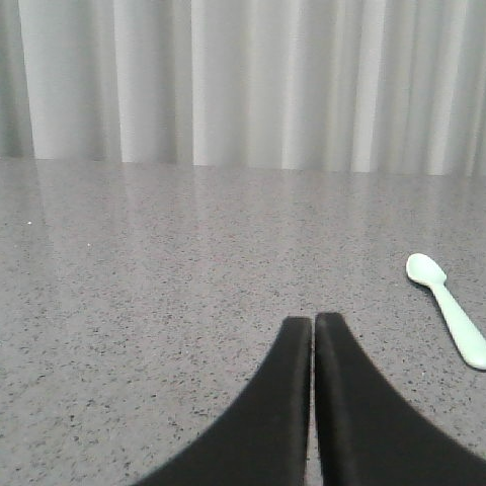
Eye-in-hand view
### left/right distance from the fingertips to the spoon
right 10 cm

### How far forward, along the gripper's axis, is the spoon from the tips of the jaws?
approx. 29 cm

